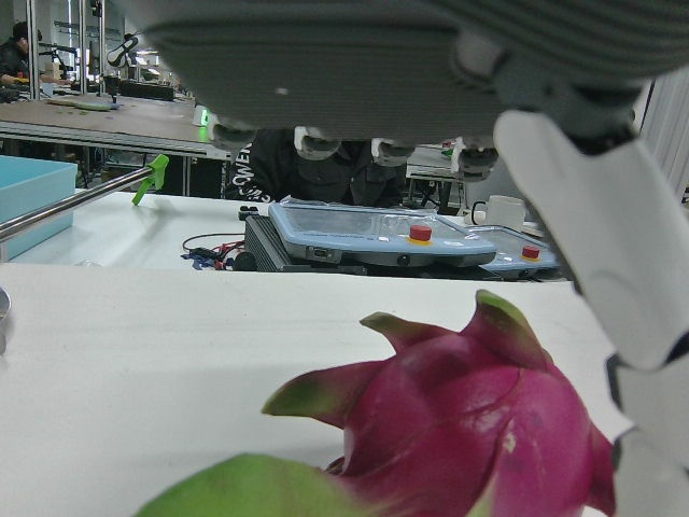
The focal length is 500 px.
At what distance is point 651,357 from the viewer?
0.238ft

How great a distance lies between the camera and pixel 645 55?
2.56 inches

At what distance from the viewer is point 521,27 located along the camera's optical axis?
64 millimetres

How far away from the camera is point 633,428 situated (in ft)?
0.26

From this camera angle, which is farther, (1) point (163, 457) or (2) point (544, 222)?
(1) point (163, 457)

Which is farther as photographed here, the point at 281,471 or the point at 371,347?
the point at 371,347

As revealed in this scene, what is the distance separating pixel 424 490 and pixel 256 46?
0.468 ft

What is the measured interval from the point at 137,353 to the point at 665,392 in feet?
1.11

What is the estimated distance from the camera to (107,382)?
12.22 inches

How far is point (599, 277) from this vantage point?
7.5 cm

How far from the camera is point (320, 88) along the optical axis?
9.1cm

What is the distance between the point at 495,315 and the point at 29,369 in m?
0.29

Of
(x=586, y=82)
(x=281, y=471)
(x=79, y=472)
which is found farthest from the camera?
(x=79, y=472)

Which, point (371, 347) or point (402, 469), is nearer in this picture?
point (402, 469)

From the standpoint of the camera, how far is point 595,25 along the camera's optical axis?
0.06 metres

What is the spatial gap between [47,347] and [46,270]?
0.15 meters

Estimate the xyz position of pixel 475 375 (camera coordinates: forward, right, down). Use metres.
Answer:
(0.186, 0.048, 0.045)

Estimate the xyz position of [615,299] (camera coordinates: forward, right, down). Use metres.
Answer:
(0.074, 0.040, 0.007)

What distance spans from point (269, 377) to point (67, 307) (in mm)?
185

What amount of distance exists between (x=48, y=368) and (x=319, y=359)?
17.8 cm

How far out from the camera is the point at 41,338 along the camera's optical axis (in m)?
0.35

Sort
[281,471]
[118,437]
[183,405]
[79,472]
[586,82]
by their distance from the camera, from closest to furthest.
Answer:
[586,82], [281,471], [79,472], [118,437], [183,405]

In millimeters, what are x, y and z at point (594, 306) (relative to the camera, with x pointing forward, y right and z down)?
(77, 38, 8)
